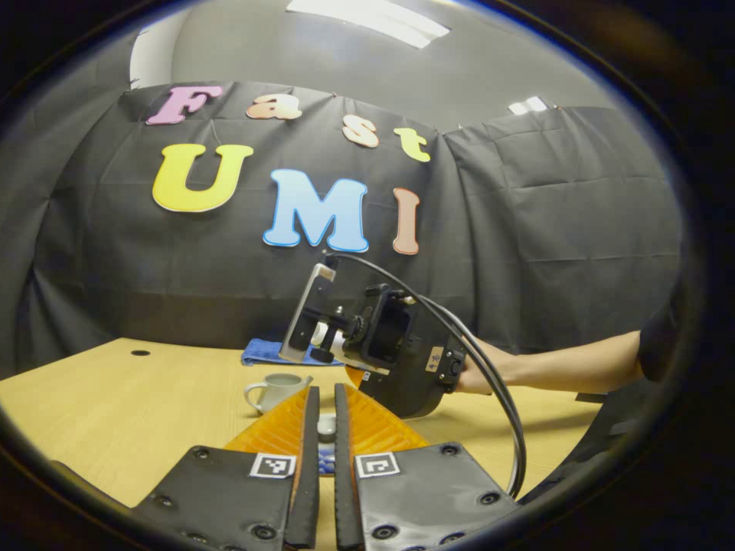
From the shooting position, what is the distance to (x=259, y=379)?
45.2cm

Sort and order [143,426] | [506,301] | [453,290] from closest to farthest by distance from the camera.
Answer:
[143,426], [506,301], [453,290]

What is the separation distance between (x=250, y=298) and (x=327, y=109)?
1.045m

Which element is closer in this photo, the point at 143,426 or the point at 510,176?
the point at 143,426

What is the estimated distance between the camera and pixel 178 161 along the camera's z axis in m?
0.570

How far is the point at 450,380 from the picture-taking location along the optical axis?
235 millimetres

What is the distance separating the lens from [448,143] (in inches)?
48.97

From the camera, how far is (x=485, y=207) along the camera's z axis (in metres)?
1.046

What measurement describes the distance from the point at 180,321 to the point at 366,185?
87.7 centimetres

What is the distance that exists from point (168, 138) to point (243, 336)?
89.4 centimetres

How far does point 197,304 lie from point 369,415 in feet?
2.303

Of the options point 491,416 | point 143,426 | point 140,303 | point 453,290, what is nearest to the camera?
point 143,426

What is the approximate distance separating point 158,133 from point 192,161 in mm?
272

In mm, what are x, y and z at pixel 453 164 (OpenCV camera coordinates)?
(511, -698, 1187)

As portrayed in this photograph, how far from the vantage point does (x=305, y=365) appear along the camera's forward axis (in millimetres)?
607

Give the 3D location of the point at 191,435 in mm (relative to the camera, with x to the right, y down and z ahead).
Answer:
(-217, 241, 190)

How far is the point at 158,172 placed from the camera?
530mm

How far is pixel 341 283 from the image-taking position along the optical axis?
821mm

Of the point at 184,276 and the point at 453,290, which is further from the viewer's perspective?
the point at 453,290

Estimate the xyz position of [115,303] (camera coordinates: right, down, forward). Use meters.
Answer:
(-0.771, 0.094, 0.448)

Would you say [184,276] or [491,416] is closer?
[491,416]

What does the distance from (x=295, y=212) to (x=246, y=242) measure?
203mm

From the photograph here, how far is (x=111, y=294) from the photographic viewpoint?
0.438 meters
